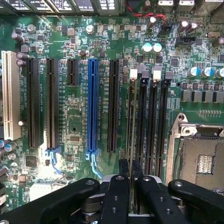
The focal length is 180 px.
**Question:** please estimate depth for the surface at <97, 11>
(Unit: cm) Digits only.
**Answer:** 16.8

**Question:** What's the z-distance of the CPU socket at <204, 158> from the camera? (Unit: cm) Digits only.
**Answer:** 18.3

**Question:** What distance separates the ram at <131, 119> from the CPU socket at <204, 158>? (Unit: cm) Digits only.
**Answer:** 8.5

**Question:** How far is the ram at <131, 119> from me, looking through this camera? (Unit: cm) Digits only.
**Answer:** 18.2

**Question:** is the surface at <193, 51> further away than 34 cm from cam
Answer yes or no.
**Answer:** no

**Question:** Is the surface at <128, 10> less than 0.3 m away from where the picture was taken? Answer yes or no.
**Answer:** yes

